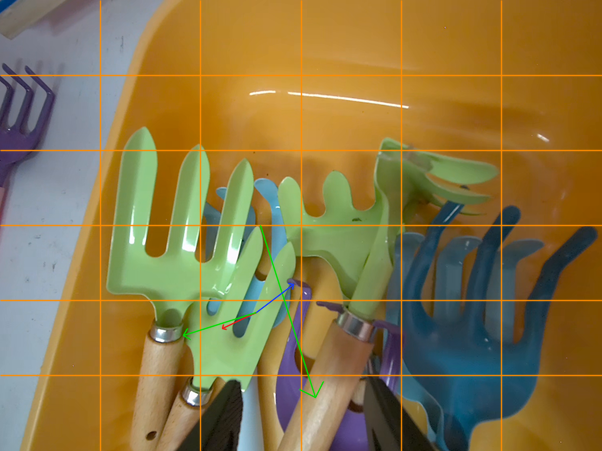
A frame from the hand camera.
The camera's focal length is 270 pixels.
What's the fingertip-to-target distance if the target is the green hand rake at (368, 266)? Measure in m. approximately 0.063 m
